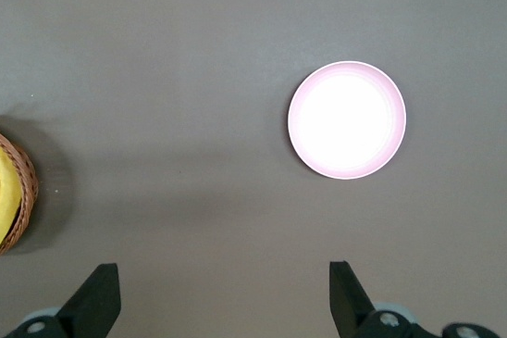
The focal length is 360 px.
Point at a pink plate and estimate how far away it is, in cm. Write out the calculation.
Location: (348, 119)
Edge pixels: (287, 120), (406, 120)
Apparent span = 406 − 287 = 119 px
Physical span ≈ 19.8 cm
Distance = focal length × physical span / apparent span = 360 × 19.8 / 119 = 59.9 cm
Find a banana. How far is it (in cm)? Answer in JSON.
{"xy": [1, 198], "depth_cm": 56.6}
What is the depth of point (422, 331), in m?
0.108
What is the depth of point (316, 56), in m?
0.602
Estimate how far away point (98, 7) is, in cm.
59.6
